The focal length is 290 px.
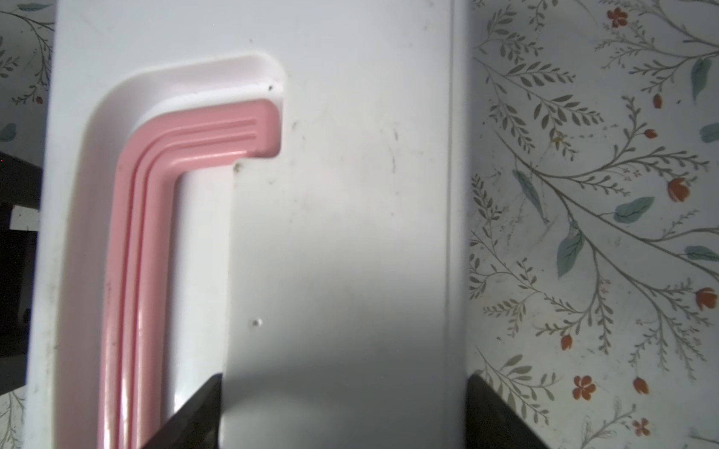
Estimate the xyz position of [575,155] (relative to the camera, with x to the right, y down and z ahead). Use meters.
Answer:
(0.159, -0.047, 0.219)

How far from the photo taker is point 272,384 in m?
0.080

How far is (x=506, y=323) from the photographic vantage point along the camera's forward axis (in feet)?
0.689

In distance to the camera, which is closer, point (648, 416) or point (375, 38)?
point (375, 38)

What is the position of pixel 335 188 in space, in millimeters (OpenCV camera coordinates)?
(-7, -10, 83)

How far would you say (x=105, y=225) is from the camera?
93 mm

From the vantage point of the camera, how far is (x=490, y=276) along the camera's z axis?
8.36 inches

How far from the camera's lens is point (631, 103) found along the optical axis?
22.1 cm

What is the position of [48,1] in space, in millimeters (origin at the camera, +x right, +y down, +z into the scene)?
(-252, -170, 223)

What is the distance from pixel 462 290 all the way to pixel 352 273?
31 mm

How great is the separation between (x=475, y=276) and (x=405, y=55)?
0.548 ft

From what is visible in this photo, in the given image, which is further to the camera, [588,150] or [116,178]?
[588,150]

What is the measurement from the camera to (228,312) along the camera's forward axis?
82 mm

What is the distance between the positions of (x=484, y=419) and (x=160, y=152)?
0.124m

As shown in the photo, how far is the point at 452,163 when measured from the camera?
3.27 inches

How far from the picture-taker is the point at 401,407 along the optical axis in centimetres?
7.8

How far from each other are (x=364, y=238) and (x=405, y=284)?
0.054 ft

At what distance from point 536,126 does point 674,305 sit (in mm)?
153

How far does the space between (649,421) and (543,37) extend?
269mm

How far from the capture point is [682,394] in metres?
0.208

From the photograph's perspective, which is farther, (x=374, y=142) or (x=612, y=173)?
(x=612, y=173)
